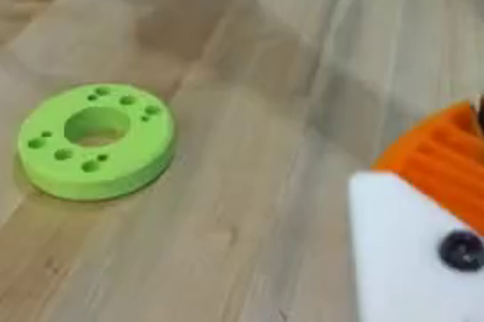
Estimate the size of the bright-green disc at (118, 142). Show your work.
Actual size ≈ 8.6 cm
Opposite edges: (18, 142), (173, 142)
Size in pixels = 173 − 18 = 155 px
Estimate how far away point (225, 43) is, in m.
0.501
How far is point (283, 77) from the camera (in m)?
0.474
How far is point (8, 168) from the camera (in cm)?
37.7
